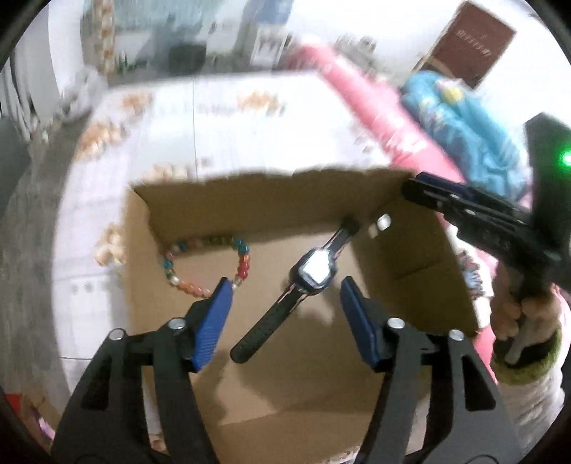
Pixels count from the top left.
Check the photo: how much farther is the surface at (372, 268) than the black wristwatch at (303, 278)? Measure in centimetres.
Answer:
About 7.6 centimeters further away.
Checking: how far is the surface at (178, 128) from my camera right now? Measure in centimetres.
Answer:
It's 31.2 centimeters away.
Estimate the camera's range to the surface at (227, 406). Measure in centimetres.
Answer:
16.5 centimeters.
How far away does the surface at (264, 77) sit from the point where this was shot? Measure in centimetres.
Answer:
It's about 46.5 centimeters away.
